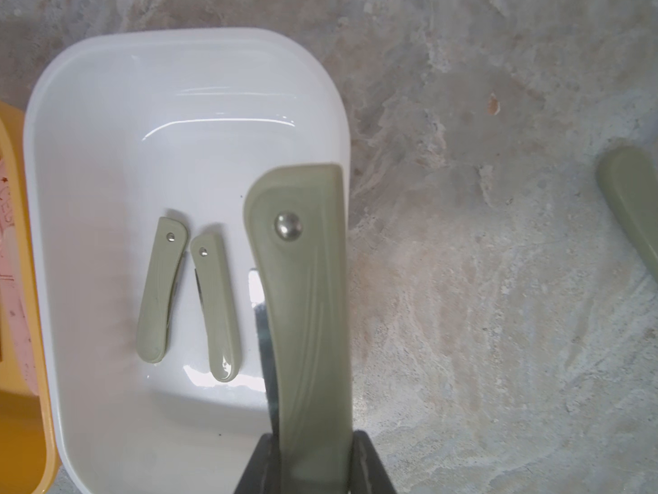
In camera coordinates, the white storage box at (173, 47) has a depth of 145 millimeters.
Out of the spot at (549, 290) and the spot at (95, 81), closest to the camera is the spot at (95, 81).
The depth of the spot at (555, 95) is 196 millimeters.
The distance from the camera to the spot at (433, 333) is 211 millimeters.
